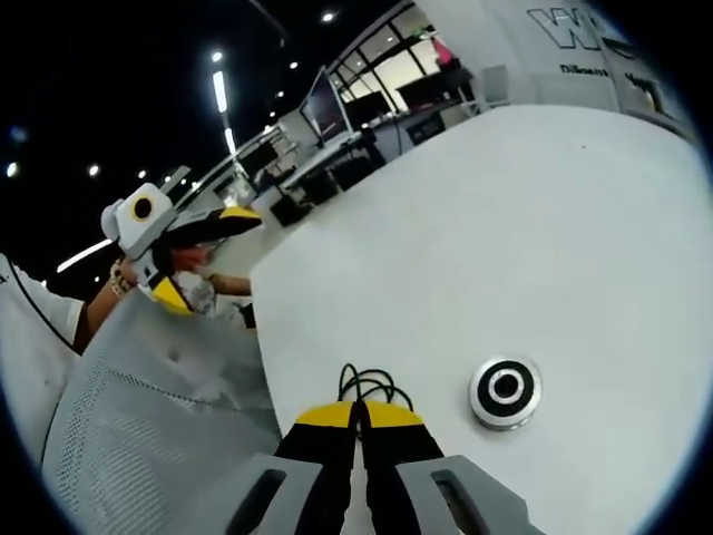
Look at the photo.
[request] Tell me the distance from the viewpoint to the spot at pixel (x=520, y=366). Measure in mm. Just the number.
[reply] 97
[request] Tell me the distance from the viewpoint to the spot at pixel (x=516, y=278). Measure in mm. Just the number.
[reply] 158
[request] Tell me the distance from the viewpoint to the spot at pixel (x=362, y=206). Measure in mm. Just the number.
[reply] 428
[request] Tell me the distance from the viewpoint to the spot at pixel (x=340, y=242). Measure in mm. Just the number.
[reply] 360
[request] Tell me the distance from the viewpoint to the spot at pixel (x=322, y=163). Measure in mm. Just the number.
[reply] 600
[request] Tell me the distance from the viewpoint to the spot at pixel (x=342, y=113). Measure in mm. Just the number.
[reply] 521
